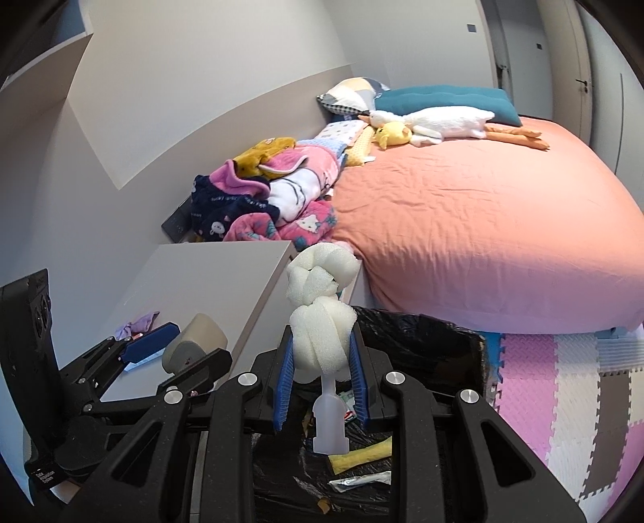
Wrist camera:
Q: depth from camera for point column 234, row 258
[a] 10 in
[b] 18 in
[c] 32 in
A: b
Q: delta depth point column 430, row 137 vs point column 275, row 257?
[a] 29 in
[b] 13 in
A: a
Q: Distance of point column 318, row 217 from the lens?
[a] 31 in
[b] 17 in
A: a
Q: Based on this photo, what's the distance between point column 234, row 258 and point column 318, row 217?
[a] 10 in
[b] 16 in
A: b
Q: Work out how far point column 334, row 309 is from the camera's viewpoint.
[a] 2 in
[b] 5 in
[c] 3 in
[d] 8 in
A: b
